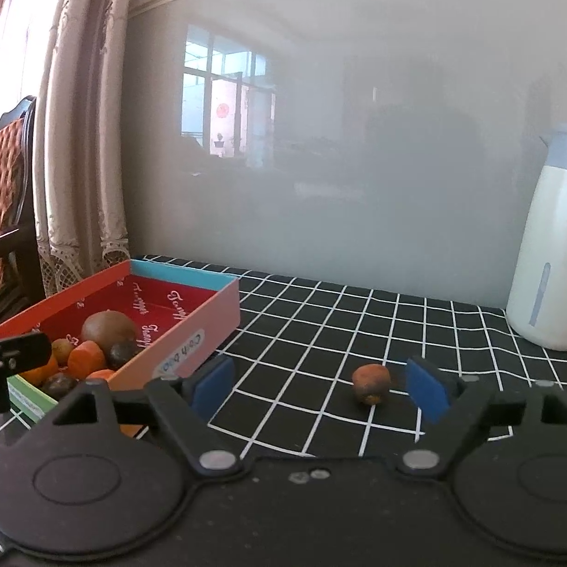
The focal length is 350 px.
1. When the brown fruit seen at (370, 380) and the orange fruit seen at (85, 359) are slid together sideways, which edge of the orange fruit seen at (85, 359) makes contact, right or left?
right
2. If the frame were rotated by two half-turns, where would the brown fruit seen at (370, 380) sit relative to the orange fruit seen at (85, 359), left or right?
right
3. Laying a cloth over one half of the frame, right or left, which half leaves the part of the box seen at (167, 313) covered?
left
